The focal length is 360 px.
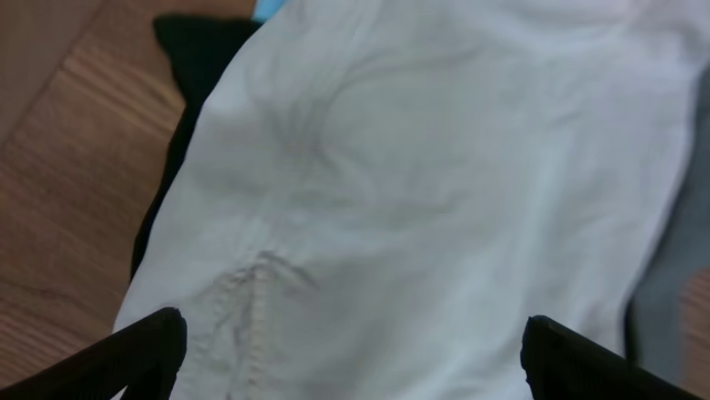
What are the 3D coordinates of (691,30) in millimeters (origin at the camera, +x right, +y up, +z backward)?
(231, 118, -247)

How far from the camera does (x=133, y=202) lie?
0.243 meters

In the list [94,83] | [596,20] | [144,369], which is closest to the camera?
[144,369]

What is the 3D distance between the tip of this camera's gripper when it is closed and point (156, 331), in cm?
4.7

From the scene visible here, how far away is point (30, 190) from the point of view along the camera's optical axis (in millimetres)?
240

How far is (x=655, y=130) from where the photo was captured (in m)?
0.236

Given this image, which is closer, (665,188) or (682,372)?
(665,188)

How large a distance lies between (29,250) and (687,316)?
1.521 ft

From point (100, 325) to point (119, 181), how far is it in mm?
97

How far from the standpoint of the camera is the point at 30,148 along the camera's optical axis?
0.792 feet

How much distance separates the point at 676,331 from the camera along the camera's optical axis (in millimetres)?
250

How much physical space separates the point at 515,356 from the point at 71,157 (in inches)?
12.31

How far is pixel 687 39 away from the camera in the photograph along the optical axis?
24.7 cm

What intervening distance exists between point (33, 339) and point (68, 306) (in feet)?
0.098

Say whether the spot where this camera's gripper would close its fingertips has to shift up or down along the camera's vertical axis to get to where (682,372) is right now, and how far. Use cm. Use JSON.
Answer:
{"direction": "down", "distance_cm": 8.9}

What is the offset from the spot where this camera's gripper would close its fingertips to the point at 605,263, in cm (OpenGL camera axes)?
(15.5, -0.5, -12.7)

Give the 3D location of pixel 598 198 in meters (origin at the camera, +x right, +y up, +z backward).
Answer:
(0.151, 0.002, -0.224)

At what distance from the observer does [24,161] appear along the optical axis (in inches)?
9.48

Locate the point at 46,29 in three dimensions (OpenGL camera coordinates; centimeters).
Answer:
(-21.3, 11.7, -24.4)

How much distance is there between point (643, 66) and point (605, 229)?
0.116 m

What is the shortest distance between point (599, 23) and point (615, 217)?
4.81 inches

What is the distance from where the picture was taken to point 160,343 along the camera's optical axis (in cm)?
8.4

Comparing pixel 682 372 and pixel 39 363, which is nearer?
pixel 39 363

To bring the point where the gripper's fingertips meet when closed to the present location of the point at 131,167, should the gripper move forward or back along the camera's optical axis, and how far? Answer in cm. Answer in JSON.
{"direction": "forward", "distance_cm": 14.8}

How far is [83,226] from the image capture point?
241 mm

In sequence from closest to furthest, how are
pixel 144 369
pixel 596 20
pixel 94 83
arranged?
pixel 144 369
pixel 596 20
pixel 94 83
